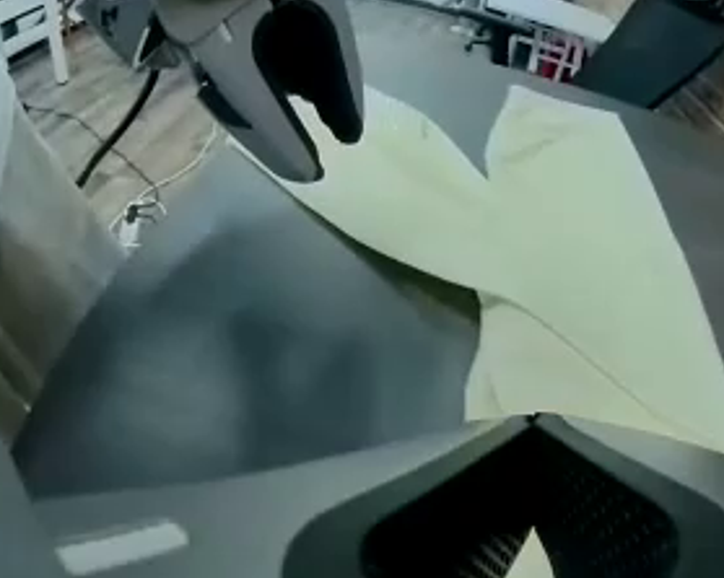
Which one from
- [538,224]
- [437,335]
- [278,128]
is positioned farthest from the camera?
[538,224]

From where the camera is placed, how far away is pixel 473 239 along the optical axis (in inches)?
12.10

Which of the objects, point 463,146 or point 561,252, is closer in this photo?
point 561,252

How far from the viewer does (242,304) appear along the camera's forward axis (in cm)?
27.3

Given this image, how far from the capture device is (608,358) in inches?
9.01

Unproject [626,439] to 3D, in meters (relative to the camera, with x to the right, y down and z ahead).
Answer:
(0.059, 0.039, 0.078)

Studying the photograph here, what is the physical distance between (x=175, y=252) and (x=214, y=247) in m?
0.029

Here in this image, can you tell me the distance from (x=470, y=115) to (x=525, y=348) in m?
0.344

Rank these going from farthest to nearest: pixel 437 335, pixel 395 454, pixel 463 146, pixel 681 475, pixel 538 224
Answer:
1. pixel 463 146
2. pixel 538 224
3. pixel 437 335
4. pixel 395 454
5. pixel 681 475

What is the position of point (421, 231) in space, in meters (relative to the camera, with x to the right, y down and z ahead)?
(0.046, -0.045, 0.314)

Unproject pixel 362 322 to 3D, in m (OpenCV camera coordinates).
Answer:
(0.000, 0.021, 0.262)

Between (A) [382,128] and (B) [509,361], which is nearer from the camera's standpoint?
(B) [509,361]

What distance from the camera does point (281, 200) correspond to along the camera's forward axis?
1.112ft

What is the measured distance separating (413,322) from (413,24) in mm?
3690

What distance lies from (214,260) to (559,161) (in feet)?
1.181

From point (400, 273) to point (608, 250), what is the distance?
0.618 ft

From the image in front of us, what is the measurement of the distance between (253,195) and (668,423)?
0.355 m

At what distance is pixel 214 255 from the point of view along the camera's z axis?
0.301m

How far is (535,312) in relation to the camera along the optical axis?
258mm

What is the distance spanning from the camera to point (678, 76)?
1.826 feet

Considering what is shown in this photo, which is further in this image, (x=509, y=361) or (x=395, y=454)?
(x=509, y=361)

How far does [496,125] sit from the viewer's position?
1.453ft

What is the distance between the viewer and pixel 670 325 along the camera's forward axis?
242 millimetres
